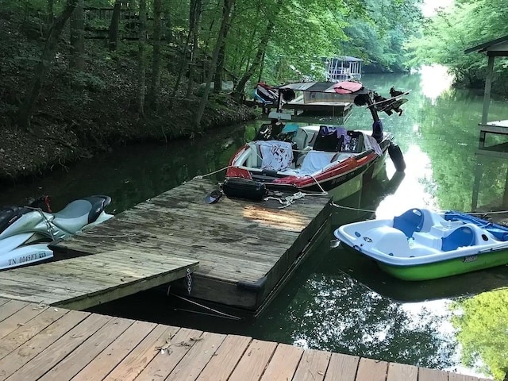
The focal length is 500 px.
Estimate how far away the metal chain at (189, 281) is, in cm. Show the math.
Edges: (188, 268), (189, 294)
True size ~ 25.2 cm
Size in pixels = sqrt((189 - 188)**2 + (294 - 268)**2) = 26 px
Distance from the camera = focal length * true size / size in pixels = 500 * 25.2 / 26 = 484.6 cm
